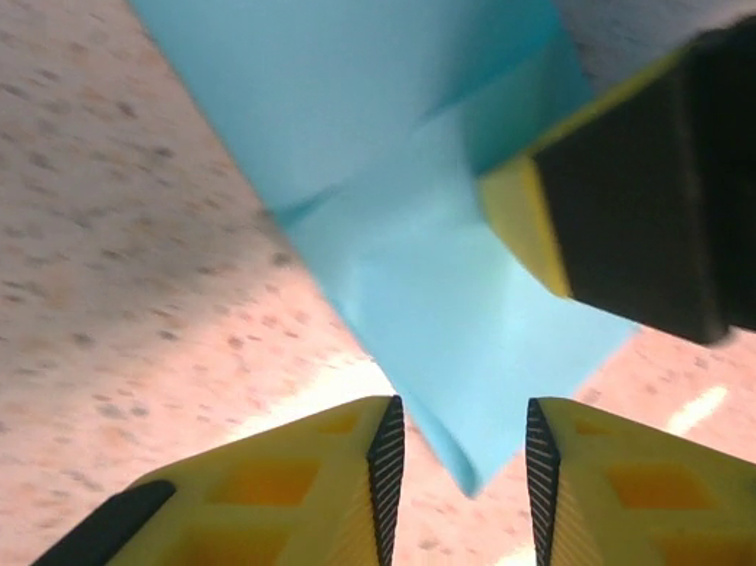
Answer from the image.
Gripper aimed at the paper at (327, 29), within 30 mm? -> No.
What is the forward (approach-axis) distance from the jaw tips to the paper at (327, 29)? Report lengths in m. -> 0.08 m.
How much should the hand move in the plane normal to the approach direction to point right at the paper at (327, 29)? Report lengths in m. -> Left: 0.03 m / up: 0.05 m.
